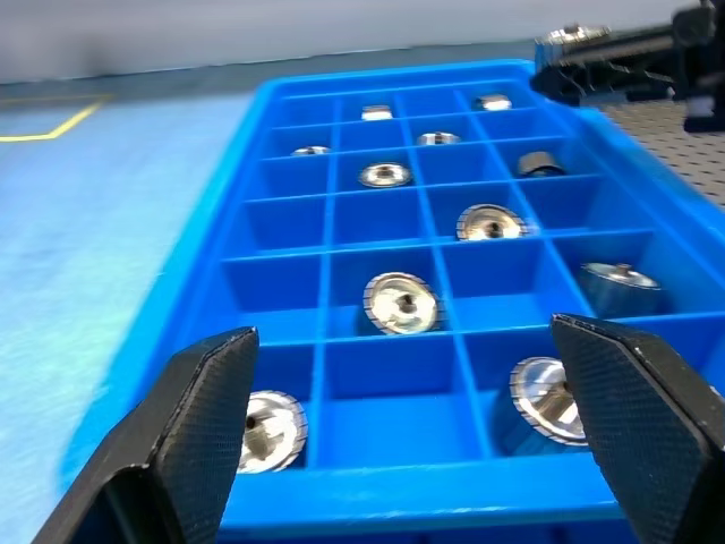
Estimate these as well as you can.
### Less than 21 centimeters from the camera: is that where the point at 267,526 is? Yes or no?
Yes

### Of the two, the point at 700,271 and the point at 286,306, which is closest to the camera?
point at 700,271

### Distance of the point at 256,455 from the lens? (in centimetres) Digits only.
15.2

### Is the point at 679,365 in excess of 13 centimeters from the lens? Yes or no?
No

